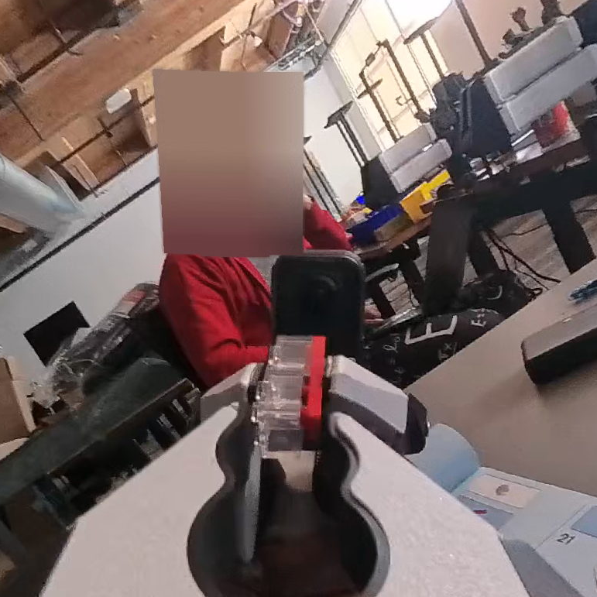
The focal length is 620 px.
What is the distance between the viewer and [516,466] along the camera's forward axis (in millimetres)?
388

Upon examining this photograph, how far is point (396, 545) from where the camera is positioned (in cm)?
8.7

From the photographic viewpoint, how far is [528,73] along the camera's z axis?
1.293 m

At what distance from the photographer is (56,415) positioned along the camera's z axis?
1.883 metres

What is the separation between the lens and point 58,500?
2.380 meters

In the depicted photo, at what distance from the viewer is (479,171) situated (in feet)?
6.320
